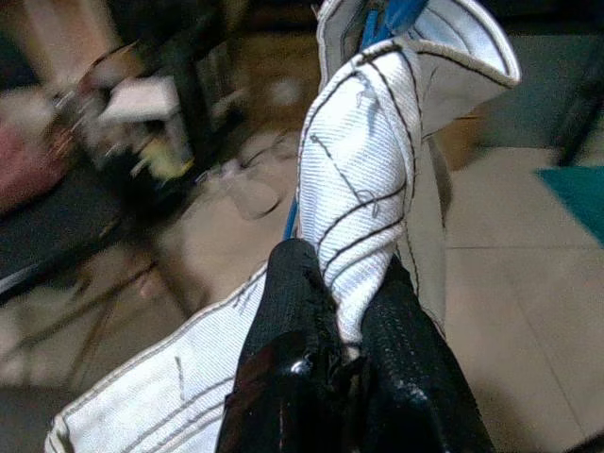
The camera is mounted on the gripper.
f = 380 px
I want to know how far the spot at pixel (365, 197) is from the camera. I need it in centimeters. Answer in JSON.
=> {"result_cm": 6.6}
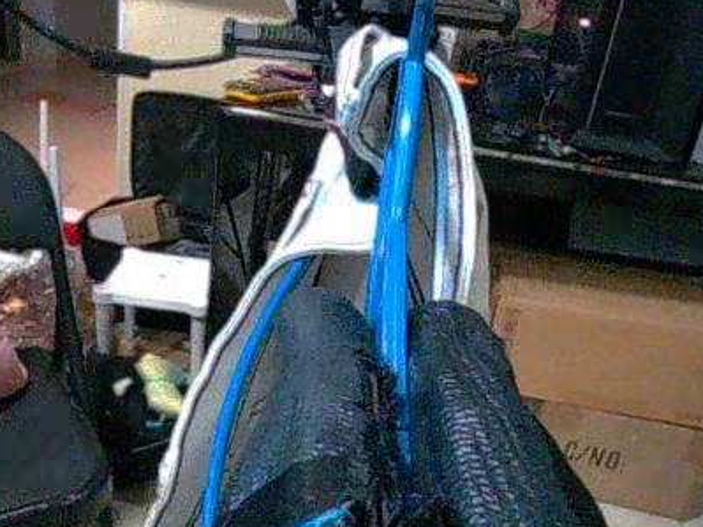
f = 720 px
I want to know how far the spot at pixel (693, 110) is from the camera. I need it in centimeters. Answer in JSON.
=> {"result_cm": 112.9}
